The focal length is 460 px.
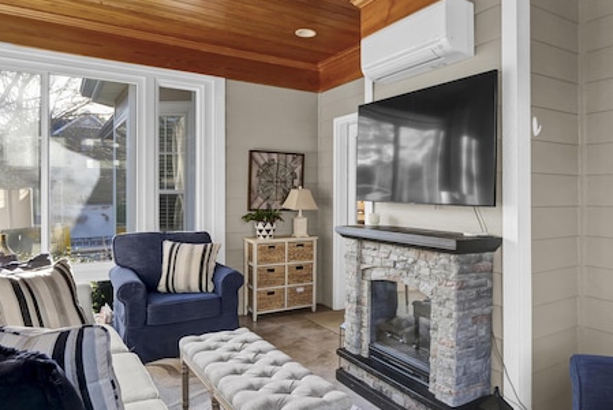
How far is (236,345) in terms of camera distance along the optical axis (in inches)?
93.8

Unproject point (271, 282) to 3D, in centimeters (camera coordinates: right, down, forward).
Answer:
(-34, 76, 461)

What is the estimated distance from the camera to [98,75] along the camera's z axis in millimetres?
4181

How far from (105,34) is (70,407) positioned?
3.71 meters

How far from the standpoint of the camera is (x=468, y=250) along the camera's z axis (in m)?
2.21

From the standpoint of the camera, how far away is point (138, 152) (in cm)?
436

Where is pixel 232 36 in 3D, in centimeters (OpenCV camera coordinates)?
(-67, -155, 421)

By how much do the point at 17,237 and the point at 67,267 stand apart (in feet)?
5.40

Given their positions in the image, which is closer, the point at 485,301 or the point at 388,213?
the point at 485,301

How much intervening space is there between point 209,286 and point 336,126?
2.09 metres

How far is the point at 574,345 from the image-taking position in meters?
2.47

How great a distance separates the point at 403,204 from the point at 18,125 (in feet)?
10.6

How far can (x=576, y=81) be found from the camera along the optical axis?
7.94 feet

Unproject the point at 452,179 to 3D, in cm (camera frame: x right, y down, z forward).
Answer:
(83, -14, 250)

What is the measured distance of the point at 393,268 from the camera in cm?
270

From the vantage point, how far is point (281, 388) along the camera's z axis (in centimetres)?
193

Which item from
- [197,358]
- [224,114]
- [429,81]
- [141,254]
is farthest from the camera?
[224,114]

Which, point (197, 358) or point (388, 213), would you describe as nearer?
point (197, 358)

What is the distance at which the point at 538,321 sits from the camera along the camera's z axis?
2.29 meters

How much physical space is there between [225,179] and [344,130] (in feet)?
4.30

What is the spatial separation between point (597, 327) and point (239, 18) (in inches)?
133

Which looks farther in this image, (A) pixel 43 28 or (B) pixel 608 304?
(A) pixel 43 28

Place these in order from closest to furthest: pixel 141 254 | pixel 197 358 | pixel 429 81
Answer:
pixel 197 358 < pixel 429 81 < pixel 141 254
